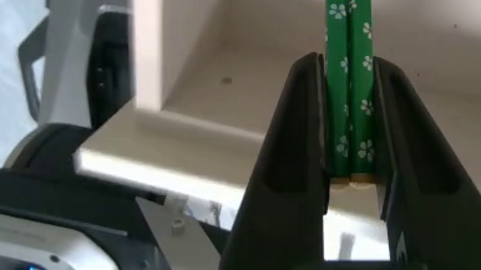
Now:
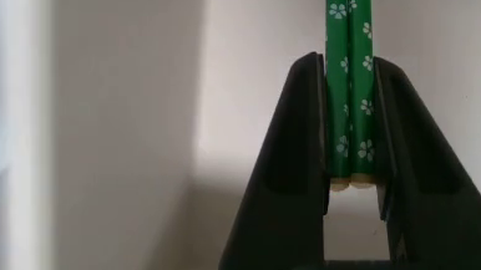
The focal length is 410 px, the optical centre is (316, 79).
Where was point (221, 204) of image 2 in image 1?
out of view
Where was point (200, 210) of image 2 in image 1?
[237, 0]
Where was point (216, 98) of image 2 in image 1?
out of view
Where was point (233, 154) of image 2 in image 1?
out of view
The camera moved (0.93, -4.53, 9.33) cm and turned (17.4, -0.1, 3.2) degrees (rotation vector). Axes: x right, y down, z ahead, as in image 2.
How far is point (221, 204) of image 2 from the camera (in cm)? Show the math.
Same point in image 1: out of view, so can't triangulate
Depth ≈ 28.2 cm
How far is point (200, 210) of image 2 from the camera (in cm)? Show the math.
Same point in image 1: (237, 0)
Lens distortion: small
With the camera's turn undone = (237, 0) rotated by (-17.4, 0.1, -3.2) degrees = (238, 130)
Disparity in y = 130 - 210 = -80 px
Pixels from centre = 130 - 79 = 51 px
Depth = (focal length * move down - pixels from centre * move ahead) / disparity = (410 * (-4.53) - 51 * 9.33) / (-80) = (-1857.3 - 475.83) / (-80) = -2333.13 / (-80) = 29.2 cm
